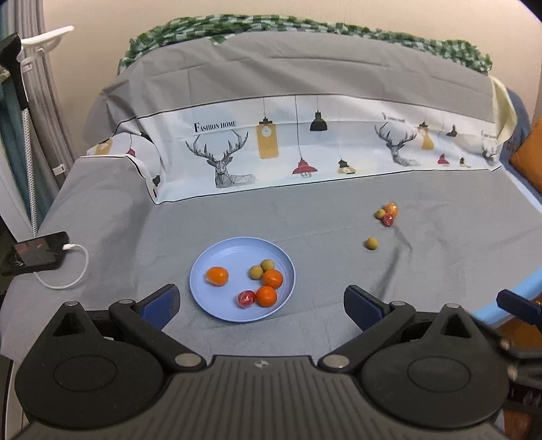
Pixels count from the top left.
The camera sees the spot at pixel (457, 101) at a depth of 71.5 cm.
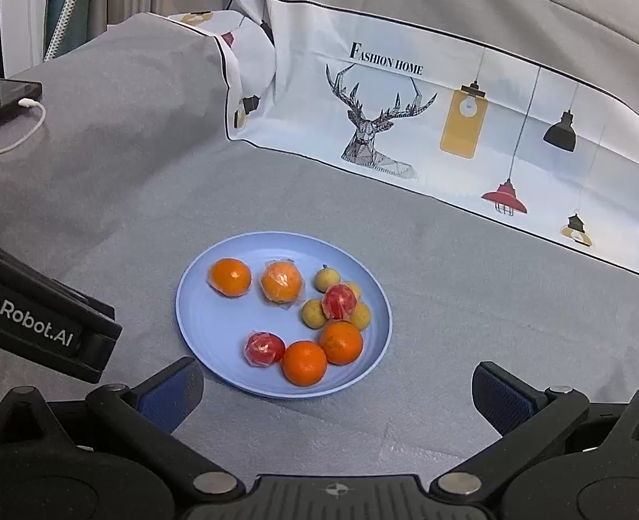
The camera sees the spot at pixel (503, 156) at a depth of 64.1 cm.
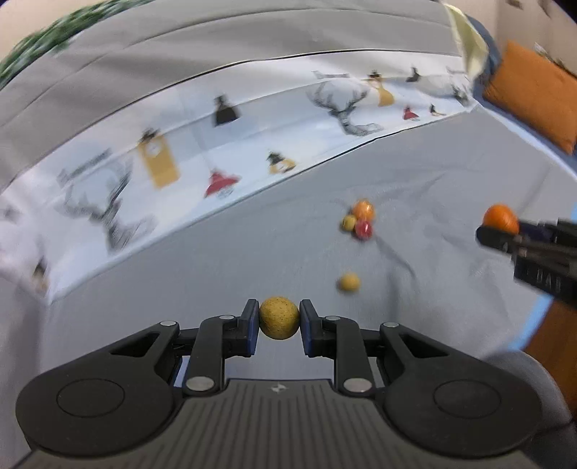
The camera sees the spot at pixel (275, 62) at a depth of 50.1 cm.
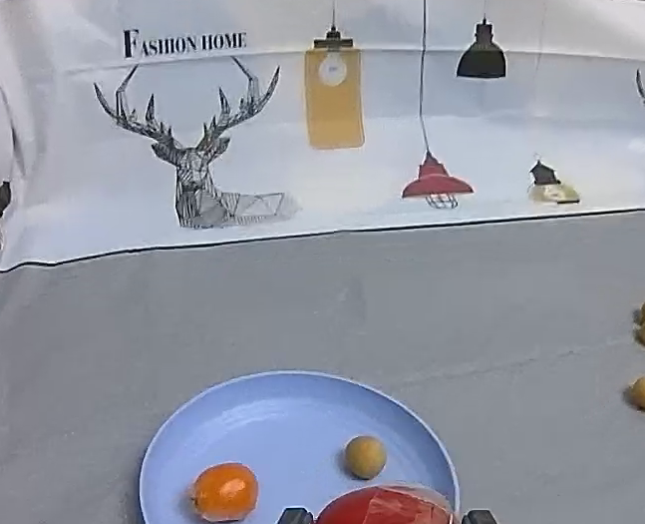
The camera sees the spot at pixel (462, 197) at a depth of 79.7 cm.
